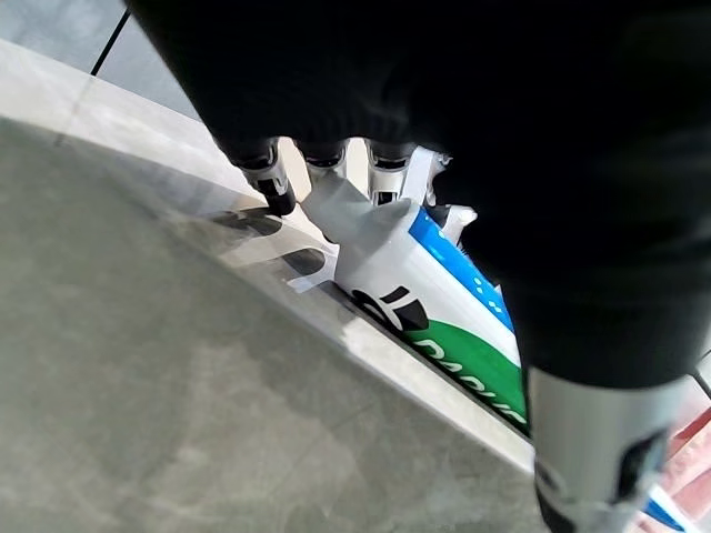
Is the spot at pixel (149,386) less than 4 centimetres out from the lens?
Nope
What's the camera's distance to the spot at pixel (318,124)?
Approximately 7.6 centimetres
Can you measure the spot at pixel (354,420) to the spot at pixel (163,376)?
Approximately 5.9 centimetres
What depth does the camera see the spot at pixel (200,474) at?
Approximately 9.9 centimetres
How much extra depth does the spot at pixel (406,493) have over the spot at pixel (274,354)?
Approximately 2.4 centimetres
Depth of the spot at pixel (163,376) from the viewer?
Approximately 9.2 centimetres
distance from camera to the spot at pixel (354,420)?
Approximately 11.2 centimetres
